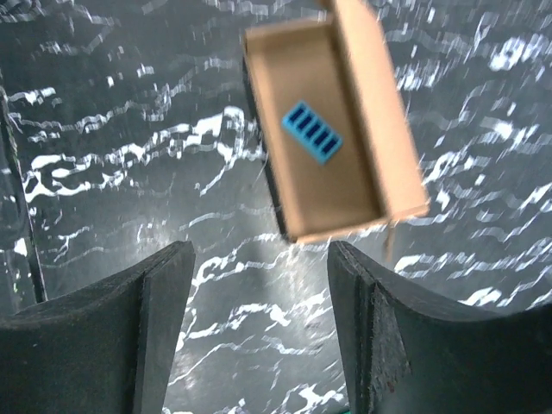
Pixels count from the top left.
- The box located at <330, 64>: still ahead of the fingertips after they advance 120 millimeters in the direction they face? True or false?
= true
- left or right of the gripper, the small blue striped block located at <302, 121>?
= right
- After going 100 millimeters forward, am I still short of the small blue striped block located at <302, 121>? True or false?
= true
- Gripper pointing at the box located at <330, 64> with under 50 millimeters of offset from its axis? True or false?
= false
